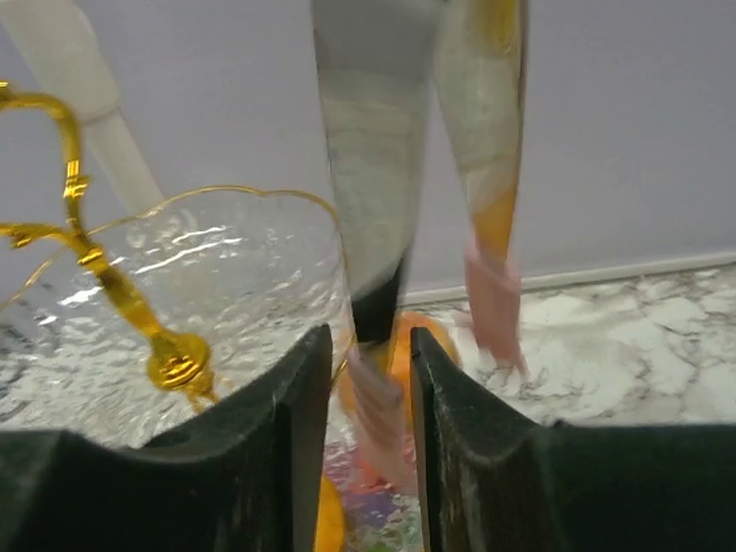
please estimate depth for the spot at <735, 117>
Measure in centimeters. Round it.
Maybe 39 centimeters.

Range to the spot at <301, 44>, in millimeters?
Close to 360 millimeters.

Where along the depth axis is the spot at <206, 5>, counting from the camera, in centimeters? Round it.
Its depth is about 34 centimeters.

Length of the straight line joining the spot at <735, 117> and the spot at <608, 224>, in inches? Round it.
About 5 inches, straight-line.

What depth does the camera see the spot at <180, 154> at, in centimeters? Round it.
I'd estimate 42 centimeters.

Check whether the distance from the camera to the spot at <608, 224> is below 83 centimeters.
Yes.

